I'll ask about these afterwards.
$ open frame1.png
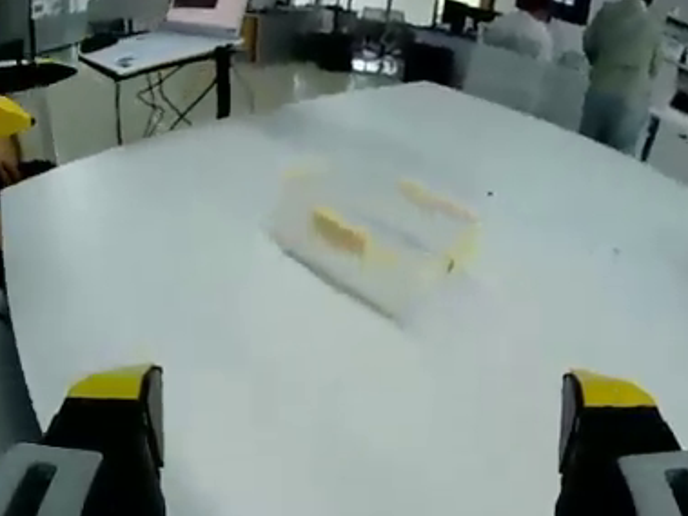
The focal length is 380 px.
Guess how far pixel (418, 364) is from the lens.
29 cm.
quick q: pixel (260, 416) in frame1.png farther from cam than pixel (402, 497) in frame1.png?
Yes.
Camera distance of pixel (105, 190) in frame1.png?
45 cm.
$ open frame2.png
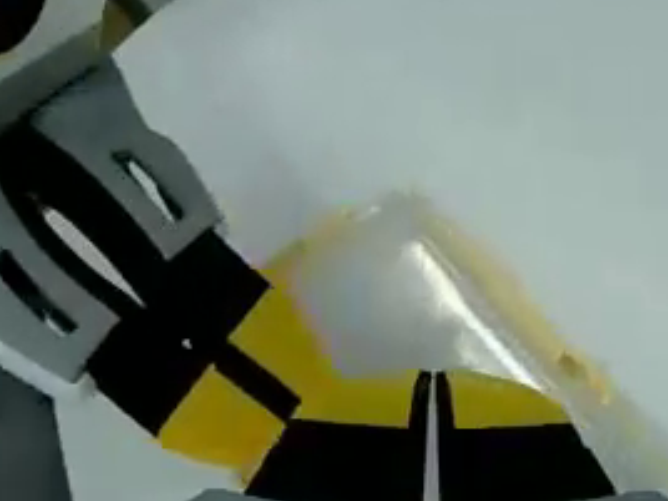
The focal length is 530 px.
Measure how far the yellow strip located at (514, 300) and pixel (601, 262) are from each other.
4 cm.
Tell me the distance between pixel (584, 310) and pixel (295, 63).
30 cm.
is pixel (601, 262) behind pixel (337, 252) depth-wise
No.
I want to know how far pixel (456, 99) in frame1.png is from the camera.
101 cm.
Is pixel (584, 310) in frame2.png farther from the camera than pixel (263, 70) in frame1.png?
No.
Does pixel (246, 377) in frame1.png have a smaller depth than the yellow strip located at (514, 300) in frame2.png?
No.
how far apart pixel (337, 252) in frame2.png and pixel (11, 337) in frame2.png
20 cm.
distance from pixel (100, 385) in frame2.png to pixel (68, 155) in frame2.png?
6 cm.
